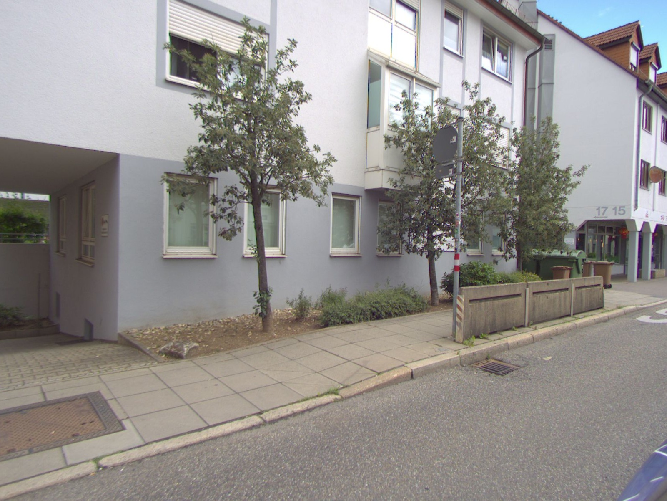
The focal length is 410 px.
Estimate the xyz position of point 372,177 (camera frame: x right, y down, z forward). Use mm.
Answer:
(933, -1649, 9703)

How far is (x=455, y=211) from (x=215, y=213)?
600 cm

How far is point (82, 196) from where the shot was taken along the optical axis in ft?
31.4

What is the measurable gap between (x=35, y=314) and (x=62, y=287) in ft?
11.0

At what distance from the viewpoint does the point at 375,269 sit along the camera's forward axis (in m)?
10.2

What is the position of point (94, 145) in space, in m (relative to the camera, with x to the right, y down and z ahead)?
(-3.61, -1.53, 6.27)

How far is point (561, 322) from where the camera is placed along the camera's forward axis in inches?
315

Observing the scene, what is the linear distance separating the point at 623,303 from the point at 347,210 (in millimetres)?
7457

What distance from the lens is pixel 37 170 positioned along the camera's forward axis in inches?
342

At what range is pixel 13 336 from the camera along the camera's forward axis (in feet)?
37.4

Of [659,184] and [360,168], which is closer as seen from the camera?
[360,168]

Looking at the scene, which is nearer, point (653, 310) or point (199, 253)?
point (199, 253)

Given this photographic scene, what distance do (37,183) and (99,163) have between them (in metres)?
5.02

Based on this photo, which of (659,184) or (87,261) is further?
(659,184)

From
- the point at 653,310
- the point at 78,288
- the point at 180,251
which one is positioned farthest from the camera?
the point at 653,310

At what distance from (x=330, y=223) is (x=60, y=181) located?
7.02 meters

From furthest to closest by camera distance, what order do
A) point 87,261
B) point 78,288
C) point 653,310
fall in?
1. point 653,310
2. point 78,288
3. point 87,261

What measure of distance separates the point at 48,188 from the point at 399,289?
35.6ft

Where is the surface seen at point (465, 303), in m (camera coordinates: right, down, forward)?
(1.96, 0.75, 6.15)

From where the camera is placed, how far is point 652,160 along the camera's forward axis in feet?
68.4

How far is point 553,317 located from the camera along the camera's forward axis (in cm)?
826

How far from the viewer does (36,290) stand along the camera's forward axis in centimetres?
1386

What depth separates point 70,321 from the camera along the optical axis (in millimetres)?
10375
